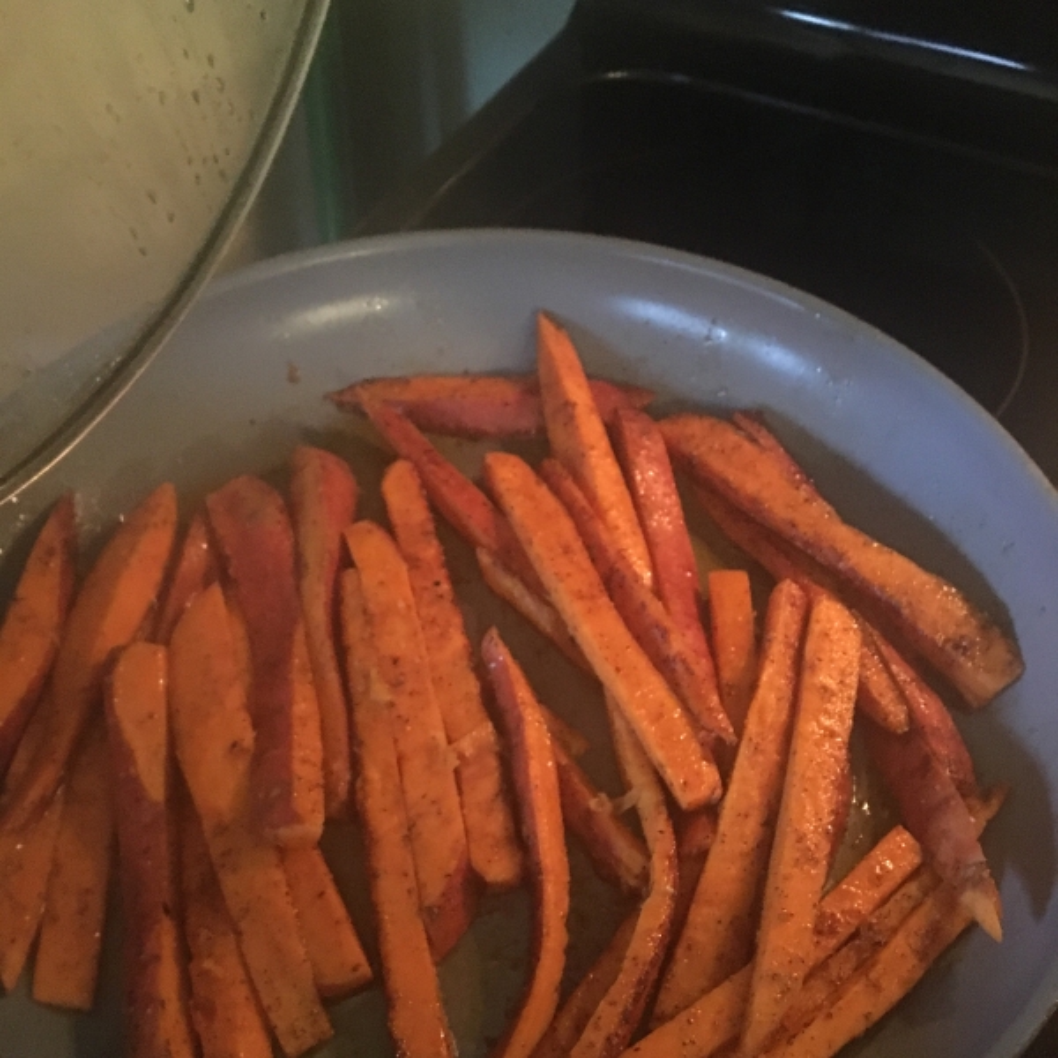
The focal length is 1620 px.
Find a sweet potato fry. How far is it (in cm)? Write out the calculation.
Location: (233, 824)
Edge pixels: (187, 609), (300, 1053)
Size in the image = sqrt((300 - 187)**2 + (1053 - 609)**2) = 458 px
Real size ~ 9.8 cm
Depth = focal length * real size / size in the image = 1620 * 9.8 / 458 = 34.7 cm
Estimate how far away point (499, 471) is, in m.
0.39
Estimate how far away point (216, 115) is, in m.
0.28
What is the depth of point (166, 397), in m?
0.40
